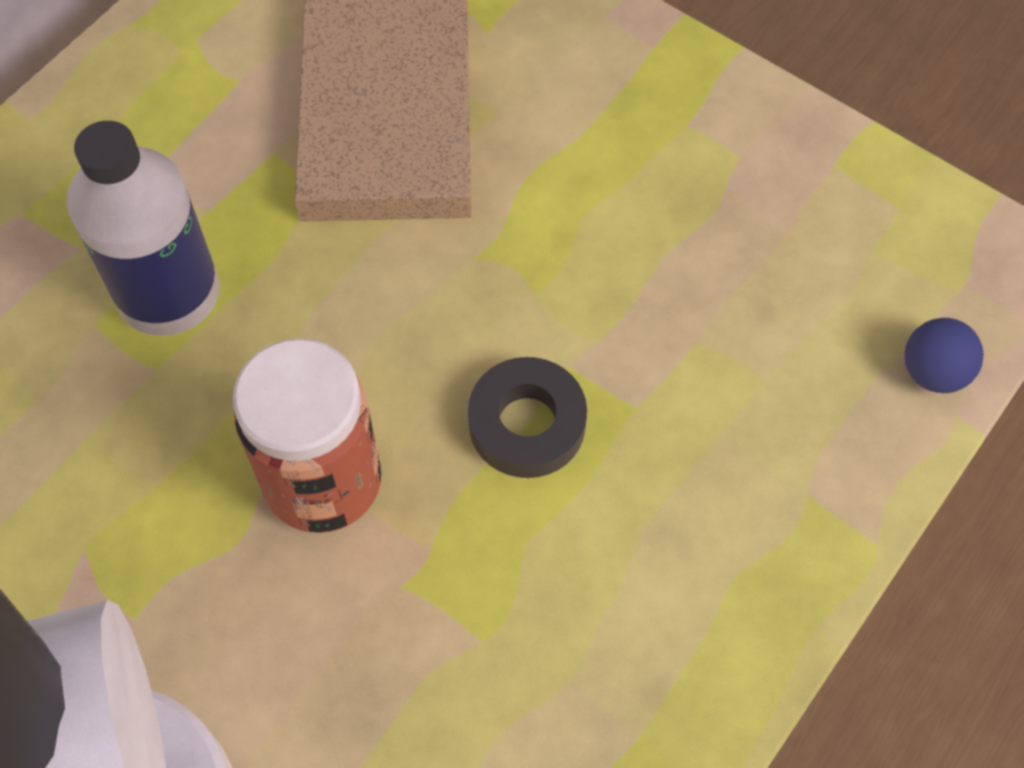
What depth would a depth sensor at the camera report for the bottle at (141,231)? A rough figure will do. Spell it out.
Seventy-three centimetres.
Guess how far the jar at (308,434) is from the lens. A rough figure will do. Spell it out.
Sixty-seven centimetres.
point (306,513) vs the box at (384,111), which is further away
The box at (384,111).
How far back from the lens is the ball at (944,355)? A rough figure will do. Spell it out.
Seventy-seven centimetres.
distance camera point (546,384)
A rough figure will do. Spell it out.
Seventy-eight centimetres.
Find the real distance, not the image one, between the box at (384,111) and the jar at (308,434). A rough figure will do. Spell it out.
Twenty-seven centimetres.
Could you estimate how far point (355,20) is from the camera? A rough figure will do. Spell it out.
Eighty-nine centimetres.
